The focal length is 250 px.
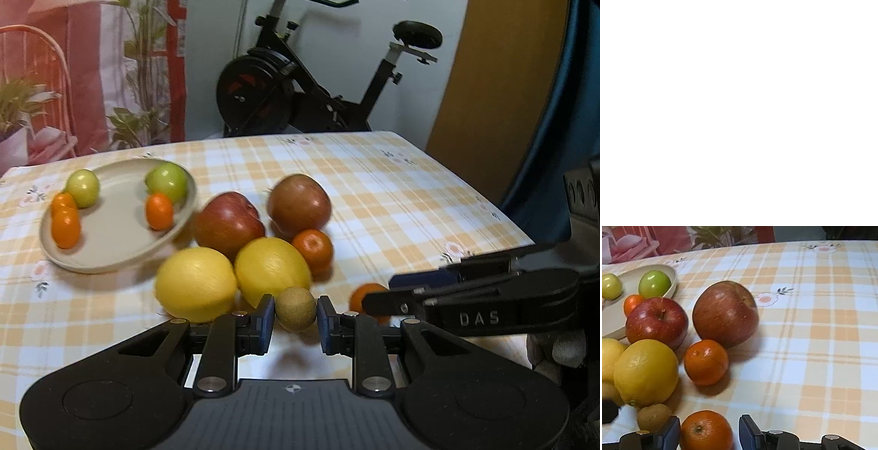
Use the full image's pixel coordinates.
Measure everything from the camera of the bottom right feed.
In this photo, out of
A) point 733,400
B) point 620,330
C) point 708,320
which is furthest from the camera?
point 620,330

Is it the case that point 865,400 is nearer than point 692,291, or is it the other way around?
point 865,400

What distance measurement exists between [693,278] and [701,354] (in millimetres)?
225

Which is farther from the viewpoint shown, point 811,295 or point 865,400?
point 811,295

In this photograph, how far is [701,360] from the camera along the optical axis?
0.692ft

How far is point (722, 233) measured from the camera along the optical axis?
3.014ft

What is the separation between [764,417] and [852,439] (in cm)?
7.0

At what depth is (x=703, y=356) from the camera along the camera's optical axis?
21.2cm

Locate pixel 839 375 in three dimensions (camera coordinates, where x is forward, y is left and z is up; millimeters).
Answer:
(204, -85, -30)

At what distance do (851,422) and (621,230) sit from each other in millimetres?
796

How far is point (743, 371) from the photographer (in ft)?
0.76

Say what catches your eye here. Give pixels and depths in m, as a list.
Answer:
- tangerine [706,435]: 0.156 m

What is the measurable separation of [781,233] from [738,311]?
4.448ft

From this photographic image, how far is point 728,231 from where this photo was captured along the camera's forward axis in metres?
0.93

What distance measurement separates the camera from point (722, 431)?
160 mm

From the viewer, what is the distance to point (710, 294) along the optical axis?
0.783 feet

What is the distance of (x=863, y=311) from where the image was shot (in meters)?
0.26

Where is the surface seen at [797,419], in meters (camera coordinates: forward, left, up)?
(0.183, -0.044, -0.060)
